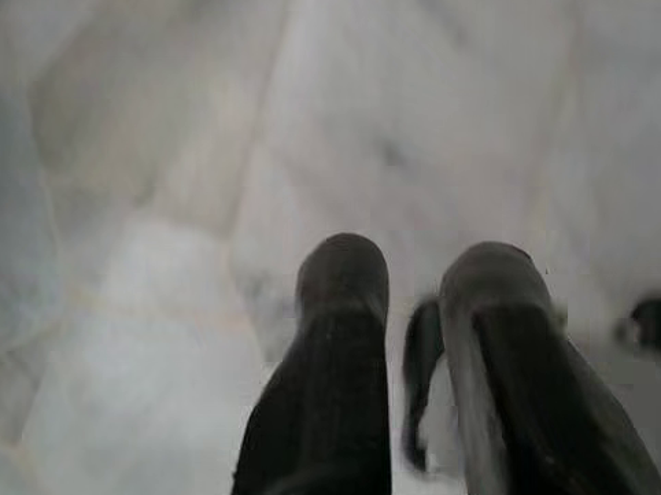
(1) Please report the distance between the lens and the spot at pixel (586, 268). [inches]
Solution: 24.3in
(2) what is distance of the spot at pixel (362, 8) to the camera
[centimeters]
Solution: 64.0cm
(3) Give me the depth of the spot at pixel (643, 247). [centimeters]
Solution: 61.5cm
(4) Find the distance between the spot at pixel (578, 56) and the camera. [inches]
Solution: 24.5in
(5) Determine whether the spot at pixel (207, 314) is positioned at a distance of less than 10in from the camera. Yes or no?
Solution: no
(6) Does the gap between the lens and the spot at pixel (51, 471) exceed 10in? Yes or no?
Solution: yes
